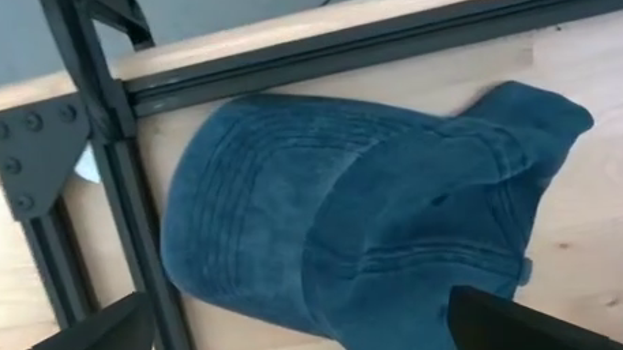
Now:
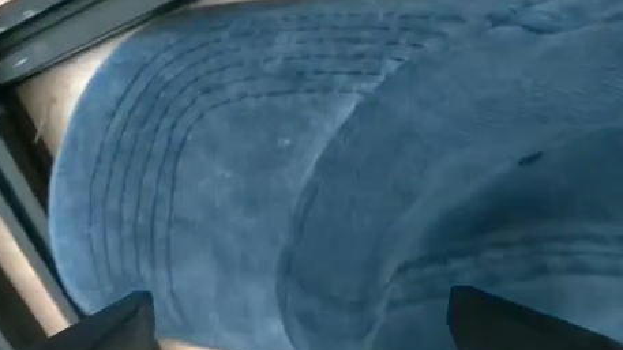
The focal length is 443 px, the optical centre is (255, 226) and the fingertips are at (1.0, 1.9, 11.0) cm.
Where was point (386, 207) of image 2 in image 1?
[367, 211]
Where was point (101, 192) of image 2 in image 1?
[205, 187]
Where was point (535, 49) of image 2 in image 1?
[441, 143]
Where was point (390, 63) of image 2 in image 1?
[374, 140]
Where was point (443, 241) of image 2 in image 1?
[392, 240]
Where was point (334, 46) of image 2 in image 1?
[345, 127]
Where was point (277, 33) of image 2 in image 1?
[315, 116]
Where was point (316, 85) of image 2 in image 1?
[336, 145]
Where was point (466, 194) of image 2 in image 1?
[406, 214]
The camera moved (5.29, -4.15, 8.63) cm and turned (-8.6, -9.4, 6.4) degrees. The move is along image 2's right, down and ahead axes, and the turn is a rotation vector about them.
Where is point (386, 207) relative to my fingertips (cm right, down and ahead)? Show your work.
Same point in image 1: (367, 211)
Lens distortion: small
Corrected for the turn = (367, 211) rotated by (8.6, 9.4, -6.4) degrees = (445, 123)
Disparity in y = 123 - 207 = -84 px
Pixels from centre = 123 - 226 = -103 px
Depth = (focal length * move down - pixels from centre * move ahead) / disparity = (443 * (-4.15) - (-103) * 8.63) / (-84) = (-1838.45 - (-888.89)) / (-84) = -949.56 / (-84) = 11.3 cm
Right of the camera = (x - centre x) * depth / focal length = (386 - 255) * 11.3 / 443 = 3.3 cm
Down from the camera = (y - centre y) * depth / focal length = (207 - 226) * 11.3 / 443 = -0.5 cm
Offset = (right, down, depth) - fingertips = (3.3, -0.5, 11.3) - (1.0, 1.9, 11.0) = (2.3, -2.4, 0.3) cm
Is that point where the fingertips would close? no
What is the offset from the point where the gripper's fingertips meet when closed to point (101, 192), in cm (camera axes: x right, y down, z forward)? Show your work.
Same point in image 1: (205, 187)
Lens distortion: small
Corrected for the turn = (205, 187) rotated by (8.6, 9.4, -6.4) degrees = (270, 121)
Disparity in x = 270 - 101 = 169 px
Pixels from centre = 270 - 255 = 15 px
Depth = (focal length * move right - pixels from centre * move ahead) / disparity = (443 * 5.29 - 15 * 8.63) / 169 = (2343.47 - 129.45) / 169 = 2214.02 / 169 = 13.1 cm
Right of the camera = (x - centre x) * depth / focal length = (101 - 255) * 13.1 / 443 = -4.6 cm
Down from the camera = (y - centre y) * depth / focal length = (192 - 226) * 13.1 / 443 = -1.0 cm
Offset = (right, down, depth) - fingertips = (-4.6, -1.0, 13.1) - (1.0, 1.9, 11.0) = (-5.6, -2.9, 2.1) cm
Is that point where the fingertips would close? no
